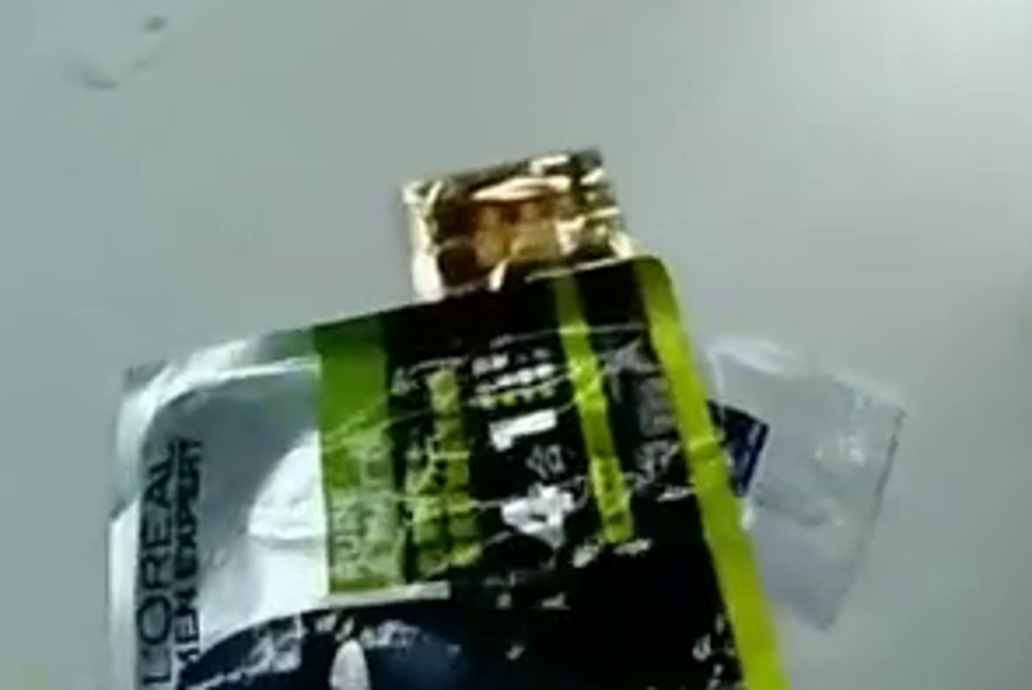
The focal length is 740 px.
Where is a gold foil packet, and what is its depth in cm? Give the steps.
Location: (519, 218)
Edges: (410, 245), (615, 201)
Apparent size = √((615 − 410)² + (245 − 201)²) = 210 px
Physical size ≈ 6.3 cm
Depth = focal length × physical size / apparent size = 740 × 6.3 / 210 = 22.2 cm
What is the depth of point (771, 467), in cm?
17.5
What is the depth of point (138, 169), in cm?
24.7
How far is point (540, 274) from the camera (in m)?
0.206
